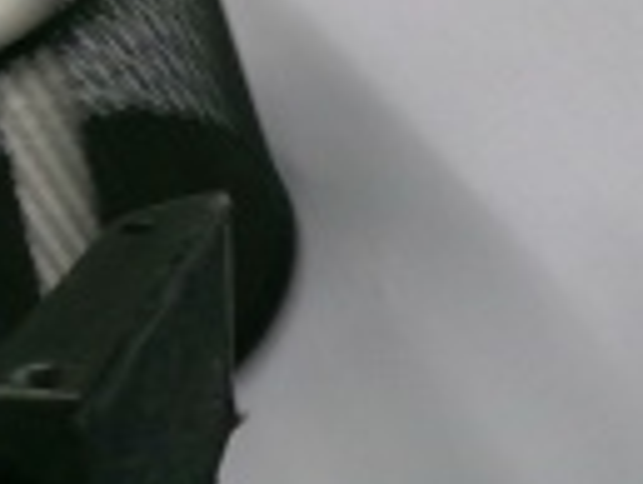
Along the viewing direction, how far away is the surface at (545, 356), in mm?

about 205 mm

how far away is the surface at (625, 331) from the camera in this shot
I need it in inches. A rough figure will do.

about 8 in

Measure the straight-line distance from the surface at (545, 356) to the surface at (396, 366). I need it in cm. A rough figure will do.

about 3 cm

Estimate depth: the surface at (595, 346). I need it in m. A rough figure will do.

about 0.20 m

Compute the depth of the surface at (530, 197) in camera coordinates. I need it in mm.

about 226 mm

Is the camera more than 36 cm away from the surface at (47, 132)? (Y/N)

N

